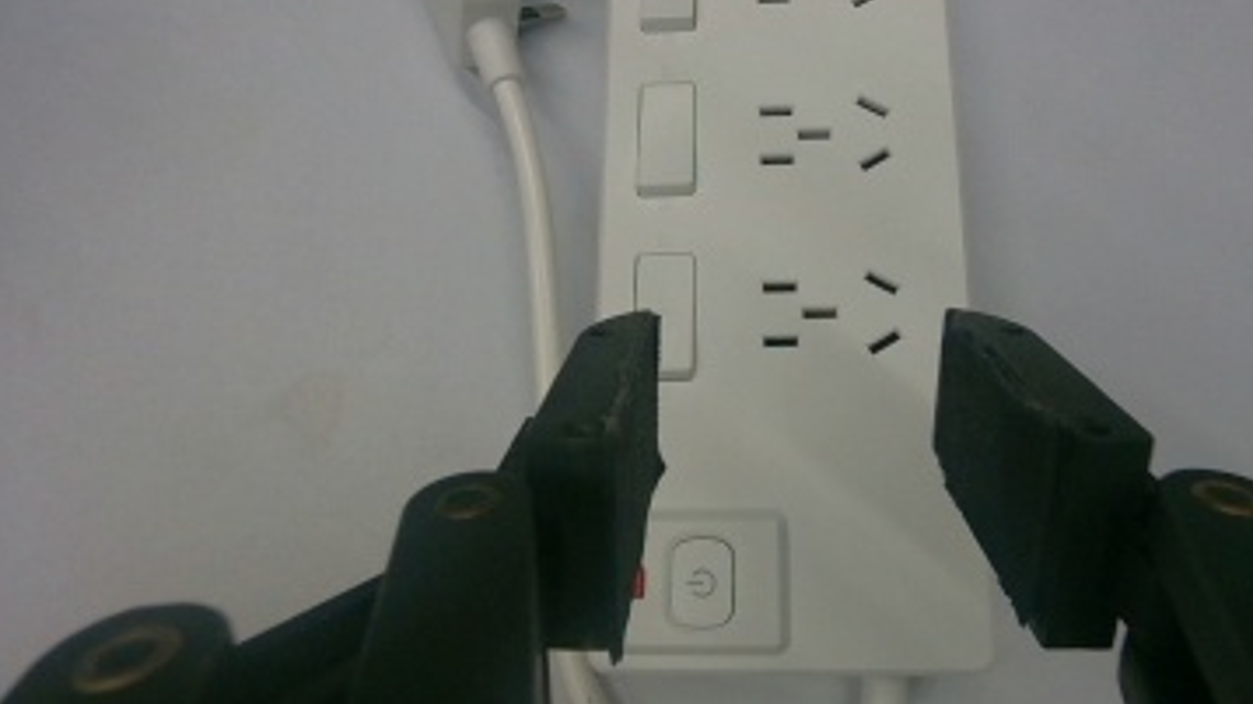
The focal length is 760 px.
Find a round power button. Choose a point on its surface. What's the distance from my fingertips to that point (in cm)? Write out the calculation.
Where the fingertips would meet: at (790, 369), depth ≈ 11.2 cm
Round power button: at (712, 576), depth ≈ 16.1 cm
Forward = object depth - fingertip depth = 16.1 - 11.2 = 4.9 cm
Right of the fingertips ≈ -1.3 cm
Down from the fingertips ≈ 4.7 cm
Distance = sqrt(forward^2 + right^2 + down^2) = sqrt(4.9^2 + (-1.3)^2 + 4.7^2) = 6.9 cm
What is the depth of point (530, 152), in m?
0.19
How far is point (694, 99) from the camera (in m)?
0.19
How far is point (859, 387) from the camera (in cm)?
16.9
